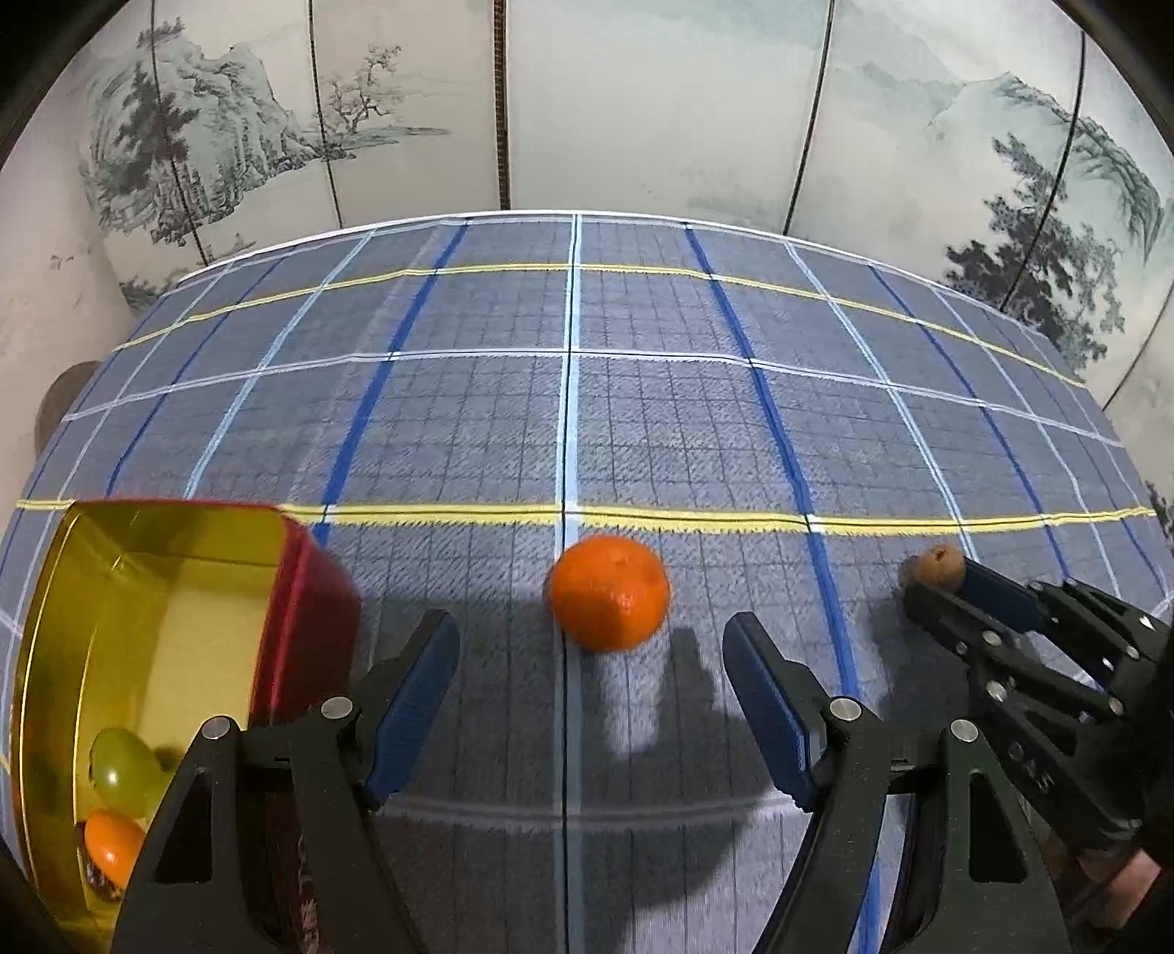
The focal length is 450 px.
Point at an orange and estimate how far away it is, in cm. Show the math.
Location: (609, 584)
Endpoints: (555, 619), (662, 566)
Apparent size = sqrt((662 - 555)**2 + (619 - 566)**2) = 119 px
Actual size ~ 3.6 cm
Distance = focal length * actual size / apparent size = 450 * 3.6 / 119 = 13.6 cm
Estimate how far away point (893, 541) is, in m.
0.171
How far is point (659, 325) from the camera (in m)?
0.255
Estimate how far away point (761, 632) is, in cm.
10.0
